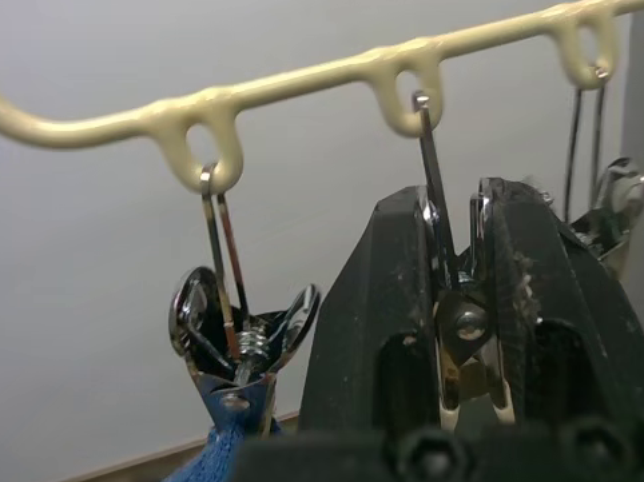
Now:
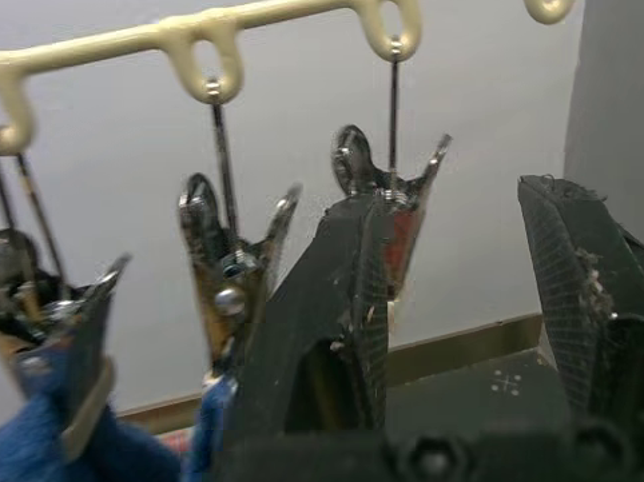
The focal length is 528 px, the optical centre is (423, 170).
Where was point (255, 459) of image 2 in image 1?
on the gripper
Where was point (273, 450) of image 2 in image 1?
on the gripper
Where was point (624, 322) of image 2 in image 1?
on the gripper
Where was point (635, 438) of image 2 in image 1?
on the gripper
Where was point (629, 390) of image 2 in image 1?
on the gripper
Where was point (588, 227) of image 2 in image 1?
on the gripper
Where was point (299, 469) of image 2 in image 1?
on the gripper
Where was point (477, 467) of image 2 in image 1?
on the gripper
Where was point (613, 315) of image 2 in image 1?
on the gripper
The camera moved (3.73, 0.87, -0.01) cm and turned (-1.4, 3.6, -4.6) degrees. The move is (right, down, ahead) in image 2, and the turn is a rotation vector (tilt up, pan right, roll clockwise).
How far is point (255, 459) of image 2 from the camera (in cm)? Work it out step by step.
In image 1: it moves with the camera, so can't triangulate
Estimated depth ≈ 5.3 cm
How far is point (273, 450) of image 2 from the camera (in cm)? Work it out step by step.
In image 1: it moves with the camera, so can't triangulate
Estimated depth ≈ 5.4 cm
